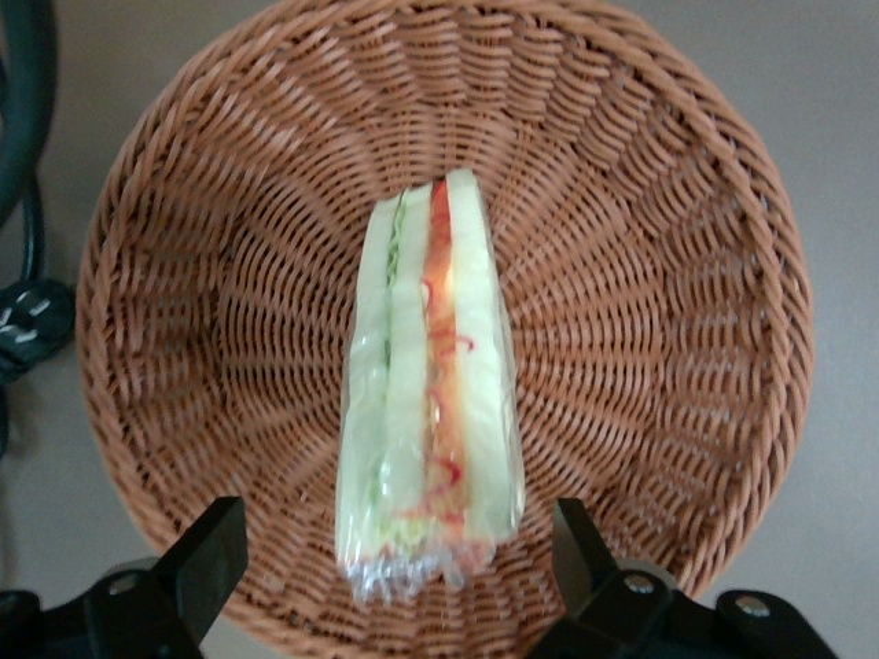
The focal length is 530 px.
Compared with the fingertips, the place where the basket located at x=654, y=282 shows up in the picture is higher.
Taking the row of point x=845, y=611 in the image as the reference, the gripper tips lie above it.
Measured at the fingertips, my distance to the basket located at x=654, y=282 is 15 centimetres.
